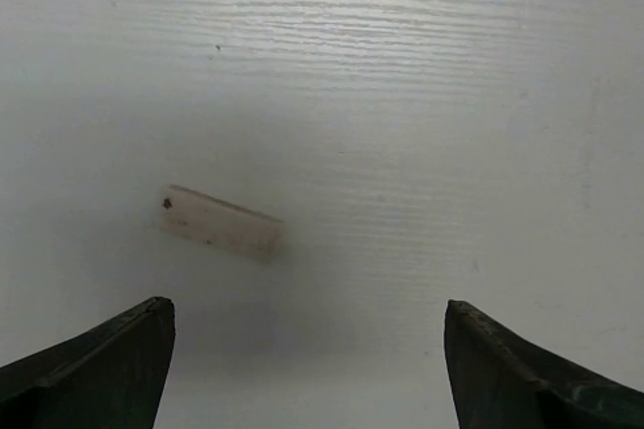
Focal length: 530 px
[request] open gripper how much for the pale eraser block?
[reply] 0.020 m
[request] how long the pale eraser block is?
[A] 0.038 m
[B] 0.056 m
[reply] [B] 0.056 m
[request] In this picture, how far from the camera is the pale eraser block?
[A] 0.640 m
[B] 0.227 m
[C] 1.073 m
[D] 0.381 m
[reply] [B] 0.227 m
